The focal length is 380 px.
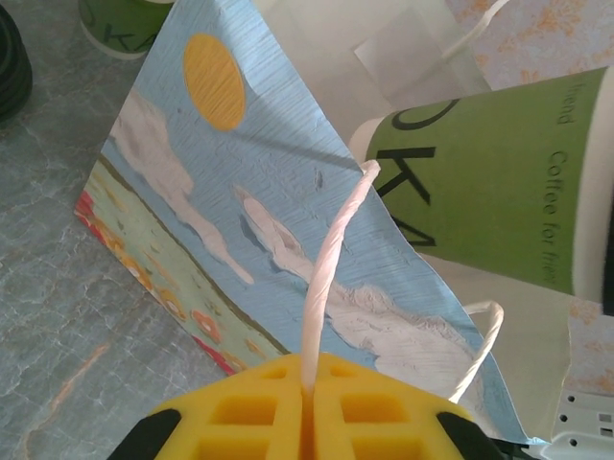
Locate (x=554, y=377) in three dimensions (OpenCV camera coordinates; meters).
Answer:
(0.136, 0.079, 0.201)

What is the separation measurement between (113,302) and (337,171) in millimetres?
266

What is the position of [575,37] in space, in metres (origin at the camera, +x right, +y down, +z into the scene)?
(0.346, -0.245, 0.475)

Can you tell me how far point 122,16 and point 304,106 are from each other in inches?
10.86

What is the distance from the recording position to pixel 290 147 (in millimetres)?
117

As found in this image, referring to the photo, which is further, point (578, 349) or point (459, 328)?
point (578, 349)

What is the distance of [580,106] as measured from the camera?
0.362 feet

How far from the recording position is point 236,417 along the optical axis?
72mm

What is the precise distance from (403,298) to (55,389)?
0.273 m

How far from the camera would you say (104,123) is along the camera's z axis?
33.4 centimetres

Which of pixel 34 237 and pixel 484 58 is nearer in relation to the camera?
pixel 34 237

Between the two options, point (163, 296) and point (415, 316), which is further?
point (163, 296)

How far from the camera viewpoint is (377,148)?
0.547 feet

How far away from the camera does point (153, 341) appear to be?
0.318 metres

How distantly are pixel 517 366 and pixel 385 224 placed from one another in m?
0.150

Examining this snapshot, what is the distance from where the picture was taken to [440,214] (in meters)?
0.144

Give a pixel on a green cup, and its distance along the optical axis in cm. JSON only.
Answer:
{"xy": [499, 187], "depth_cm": 12.4}

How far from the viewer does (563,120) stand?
112 mm
